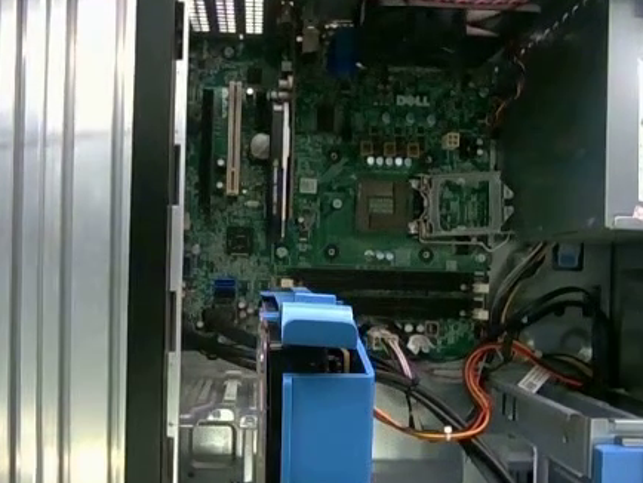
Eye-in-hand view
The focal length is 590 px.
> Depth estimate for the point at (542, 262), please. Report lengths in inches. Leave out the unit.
18.4
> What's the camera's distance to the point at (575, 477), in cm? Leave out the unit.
34.1
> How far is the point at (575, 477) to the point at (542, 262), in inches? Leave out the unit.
6.9
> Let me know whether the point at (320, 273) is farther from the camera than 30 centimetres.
yes
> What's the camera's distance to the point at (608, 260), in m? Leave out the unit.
0.496
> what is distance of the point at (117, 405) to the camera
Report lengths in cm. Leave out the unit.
44.9
